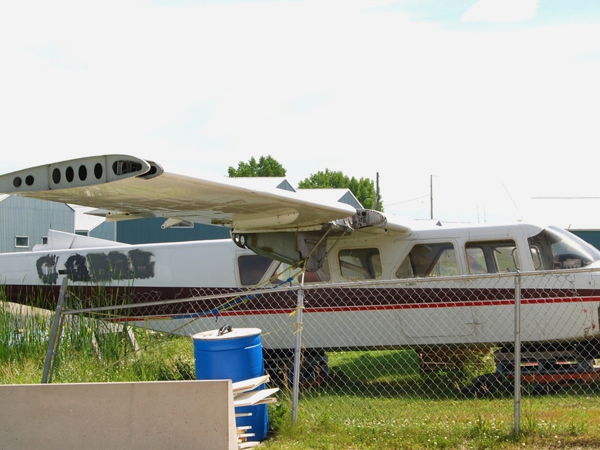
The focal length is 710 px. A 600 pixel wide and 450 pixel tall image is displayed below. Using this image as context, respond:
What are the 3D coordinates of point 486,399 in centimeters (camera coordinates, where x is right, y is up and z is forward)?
(216, -203, 815)

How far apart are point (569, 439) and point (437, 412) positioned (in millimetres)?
1574

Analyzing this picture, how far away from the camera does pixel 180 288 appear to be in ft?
34.5

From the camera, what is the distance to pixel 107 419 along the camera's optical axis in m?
5.87

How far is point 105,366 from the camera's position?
8150 mm

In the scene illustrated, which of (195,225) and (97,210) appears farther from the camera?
(195,225)

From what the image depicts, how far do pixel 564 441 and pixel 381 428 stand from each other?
1.61m

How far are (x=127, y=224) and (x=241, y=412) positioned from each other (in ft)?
118

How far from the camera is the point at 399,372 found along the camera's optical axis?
415 inches

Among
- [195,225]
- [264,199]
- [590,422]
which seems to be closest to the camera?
[590,422]

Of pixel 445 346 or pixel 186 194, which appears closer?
pixel 186 194

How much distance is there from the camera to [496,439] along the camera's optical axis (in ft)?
20.2

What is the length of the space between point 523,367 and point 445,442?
316 cm

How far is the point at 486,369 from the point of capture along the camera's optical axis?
33.1 feet

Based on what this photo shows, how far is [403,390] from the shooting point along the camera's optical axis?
29.8 ft

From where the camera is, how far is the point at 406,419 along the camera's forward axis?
6.84 metres

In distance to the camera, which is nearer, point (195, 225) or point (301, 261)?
point (301, 261)

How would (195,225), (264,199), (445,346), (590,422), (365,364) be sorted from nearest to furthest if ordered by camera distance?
(590,422) < (264,199) < (445,346) < (365,364) < (195,225)

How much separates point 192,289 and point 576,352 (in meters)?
5.38

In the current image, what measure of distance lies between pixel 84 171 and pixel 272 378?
5.38 m

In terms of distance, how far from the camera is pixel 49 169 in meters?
5.79

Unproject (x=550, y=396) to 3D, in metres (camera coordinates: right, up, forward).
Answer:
(2.97, -2.03, 8.31)

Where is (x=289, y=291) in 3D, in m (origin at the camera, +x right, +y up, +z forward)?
(-0.14, -0.90, 9.56)
